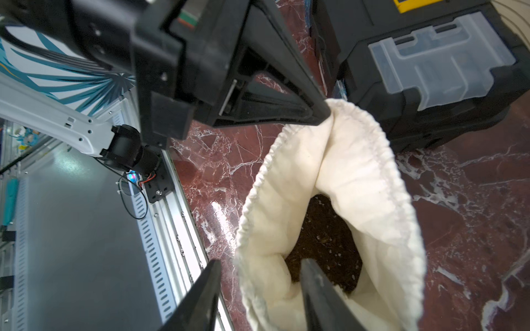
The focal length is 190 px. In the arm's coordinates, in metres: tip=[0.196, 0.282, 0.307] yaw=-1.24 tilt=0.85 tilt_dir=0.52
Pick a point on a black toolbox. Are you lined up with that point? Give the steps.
Black toolbox: at (354, 26)
Going straight down, the gripper lands at: (292, 248)
Offset right in the picture ≈ 0.115 m
Offset up in the picture ≈ 0.289 m
Picture right, in the arm's axes = (cos(yaw), sin(yaw)) = (cos(-1.24), sin(-1.24)) = (0.325, -0.946)
Picture up, in the arm's axes = (-sin(yaw), cos(yaw)) = (0.946, 0.325)
Move = offset right × picture right + offset up × picture up = 0.115 × (0.325, -0.946) + 0.289 × (0.946, 0.325) = (0.311, -0.015) m
Target = tip + move = (0.196, 0.282) + (0.311, -0.015) = (0.507, 0.267) m
Length of the move = √(0.311² + (-0.015)²) = 0.311 m
Lined up (within 0.02 m)? 0.311 ≥ 0.02, so no
